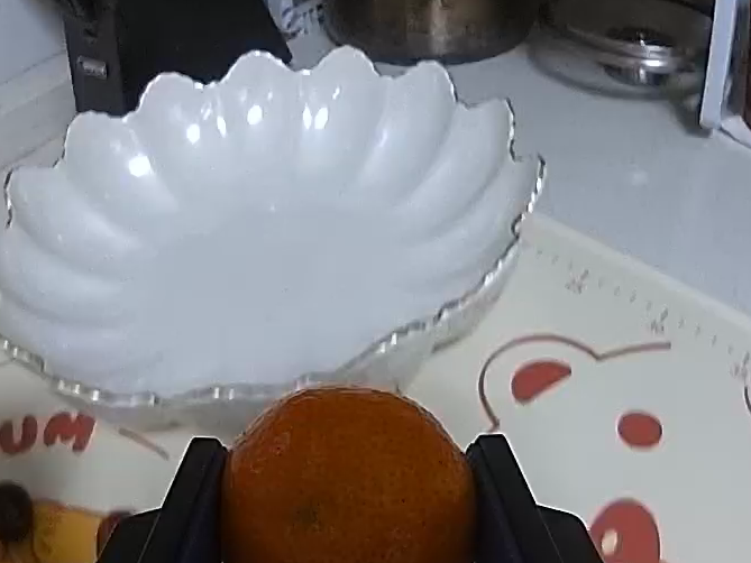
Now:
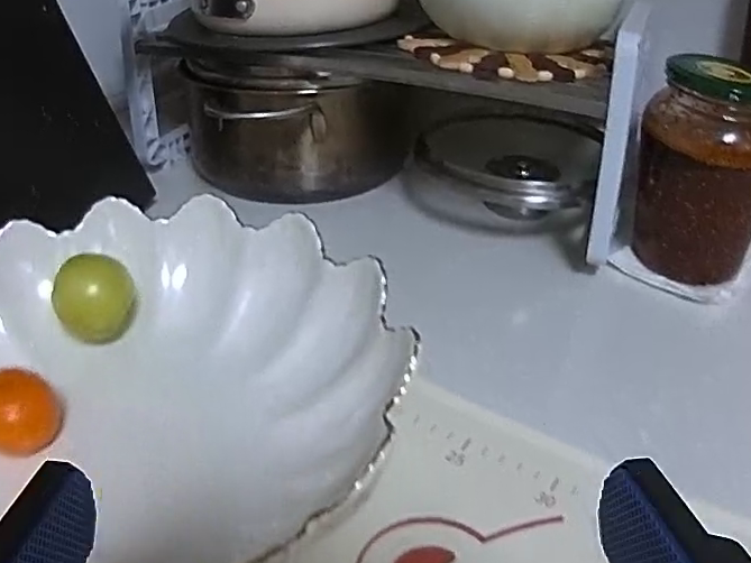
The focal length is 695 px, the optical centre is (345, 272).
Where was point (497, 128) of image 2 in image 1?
[616, 1]
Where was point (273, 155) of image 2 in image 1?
[404, 19]
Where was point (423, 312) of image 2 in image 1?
[548, 149]
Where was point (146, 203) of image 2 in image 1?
[287, 59]
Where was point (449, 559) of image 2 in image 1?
[566, 372]
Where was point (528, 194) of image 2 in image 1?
[646, 58]
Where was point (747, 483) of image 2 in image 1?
out of view
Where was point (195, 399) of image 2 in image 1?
[336, 228]
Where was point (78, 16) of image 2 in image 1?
out of view
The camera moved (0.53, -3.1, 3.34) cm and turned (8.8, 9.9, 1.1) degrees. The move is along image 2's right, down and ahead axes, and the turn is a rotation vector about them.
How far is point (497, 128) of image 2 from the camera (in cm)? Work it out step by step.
In image 1: (616, 1)
Lens distortion: too large to triangulate
Estimated depth ≈ 56.5 cm
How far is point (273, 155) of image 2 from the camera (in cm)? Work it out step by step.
In image 1: (404, 19)
Lens distortion: too large to triangulate
Estimated depth ≈ 52.7 cm
